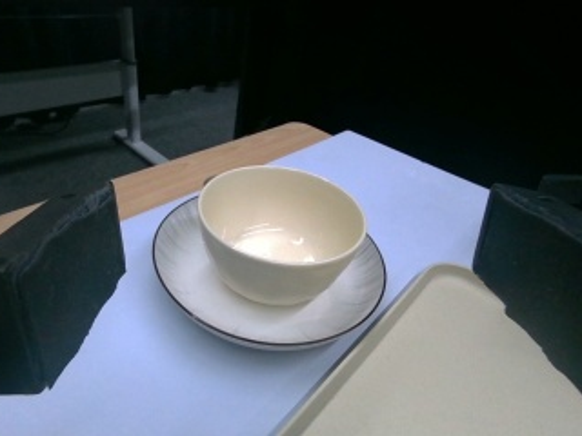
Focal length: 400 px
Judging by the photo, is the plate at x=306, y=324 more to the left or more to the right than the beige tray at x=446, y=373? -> left
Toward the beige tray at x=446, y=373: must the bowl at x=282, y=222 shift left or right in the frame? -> right
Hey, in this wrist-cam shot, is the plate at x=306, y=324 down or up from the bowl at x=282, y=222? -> down
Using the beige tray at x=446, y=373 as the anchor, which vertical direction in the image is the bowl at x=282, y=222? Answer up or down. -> up
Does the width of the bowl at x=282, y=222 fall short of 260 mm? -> yes
